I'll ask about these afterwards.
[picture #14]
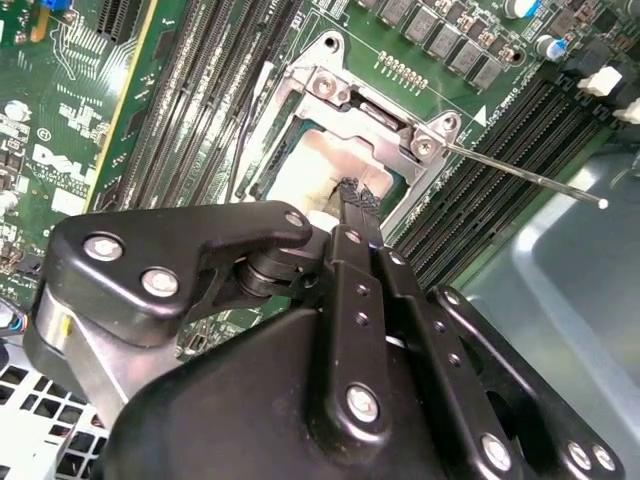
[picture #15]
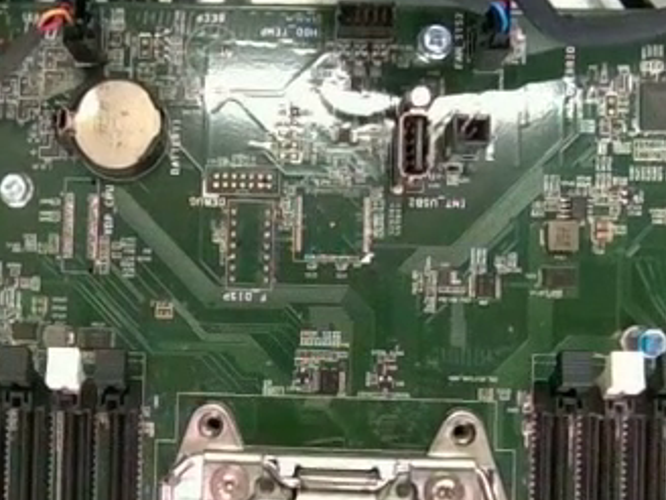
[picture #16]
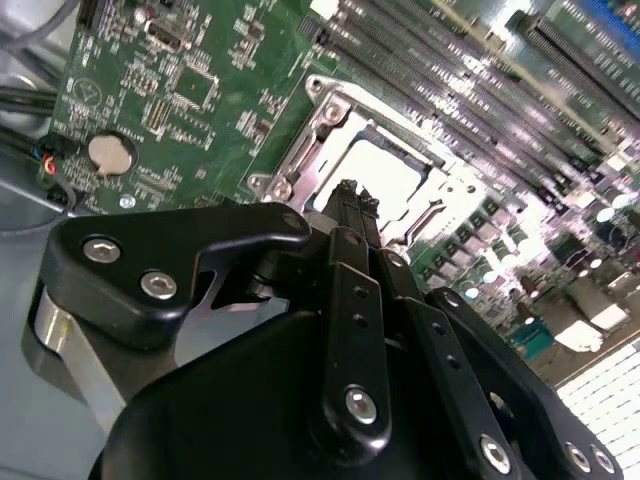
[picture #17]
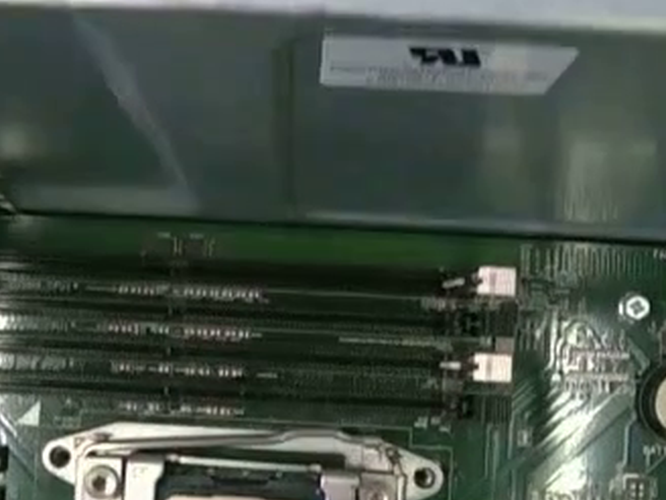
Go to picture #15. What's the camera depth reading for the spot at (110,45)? roughly 0.187m
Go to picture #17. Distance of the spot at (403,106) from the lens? roughly 0.121m
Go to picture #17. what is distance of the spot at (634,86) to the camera roughly 0.109m
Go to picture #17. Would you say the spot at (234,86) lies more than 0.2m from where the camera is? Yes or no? no
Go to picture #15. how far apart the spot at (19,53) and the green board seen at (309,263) roughly 0.076m
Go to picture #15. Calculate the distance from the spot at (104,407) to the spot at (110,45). roughly 0.083m
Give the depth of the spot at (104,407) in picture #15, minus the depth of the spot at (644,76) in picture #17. 0.058m
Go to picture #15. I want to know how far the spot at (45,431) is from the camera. roughly 0.170m
